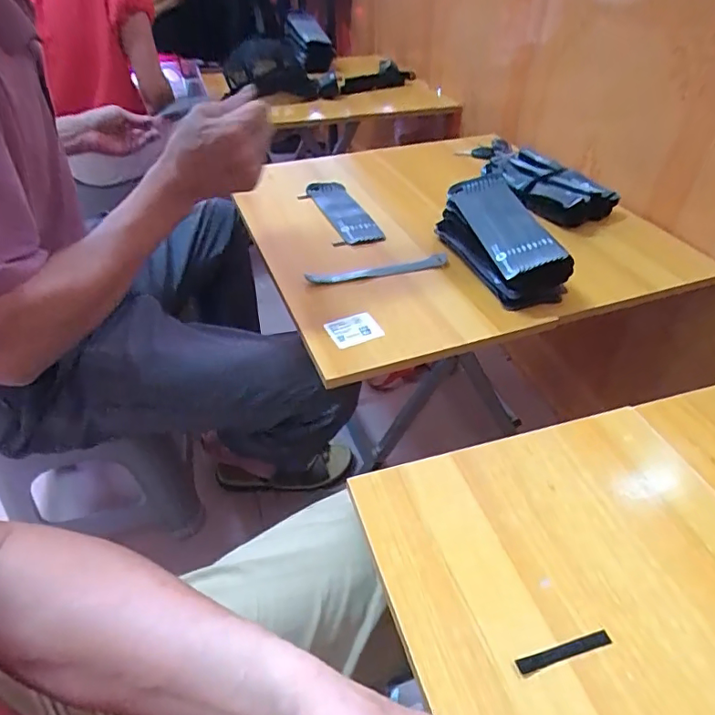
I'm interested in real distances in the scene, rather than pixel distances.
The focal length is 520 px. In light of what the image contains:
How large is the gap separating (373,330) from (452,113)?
95.1 cm

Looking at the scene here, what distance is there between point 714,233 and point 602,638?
59.3 cm

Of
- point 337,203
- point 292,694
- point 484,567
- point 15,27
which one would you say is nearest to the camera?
point 292,694

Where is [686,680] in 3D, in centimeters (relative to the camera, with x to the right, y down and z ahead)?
(21.7, 21.3, 34.2)

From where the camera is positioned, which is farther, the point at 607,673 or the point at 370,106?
the point at 370,106

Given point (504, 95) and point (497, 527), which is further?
point (504, 95)

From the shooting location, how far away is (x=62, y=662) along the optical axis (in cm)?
28.5

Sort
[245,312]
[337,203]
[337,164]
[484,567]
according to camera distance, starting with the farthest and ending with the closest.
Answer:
[245,312]
[337,164]
[337,203]
[484,567]

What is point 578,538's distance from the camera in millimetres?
415

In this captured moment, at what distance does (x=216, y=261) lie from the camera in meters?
1.065

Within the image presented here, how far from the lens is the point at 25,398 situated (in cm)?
61.4

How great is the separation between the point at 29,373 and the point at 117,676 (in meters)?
0.330

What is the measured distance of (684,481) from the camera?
17.13 inches

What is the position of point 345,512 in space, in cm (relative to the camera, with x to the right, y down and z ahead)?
(-1.1, 13.4, 44.9)

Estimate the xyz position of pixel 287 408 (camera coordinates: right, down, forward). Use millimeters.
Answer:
(-86, 62, 639)

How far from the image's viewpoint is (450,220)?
0.751m

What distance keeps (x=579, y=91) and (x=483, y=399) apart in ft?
2.019

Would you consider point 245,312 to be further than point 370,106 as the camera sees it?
No

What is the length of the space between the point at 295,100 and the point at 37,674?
4.194ft

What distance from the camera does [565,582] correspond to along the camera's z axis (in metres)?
0.385

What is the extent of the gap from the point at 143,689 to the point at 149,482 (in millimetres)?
612

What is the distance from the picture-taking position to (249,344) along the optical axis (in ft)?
2.217

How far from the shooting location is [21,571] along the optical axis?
0.299m
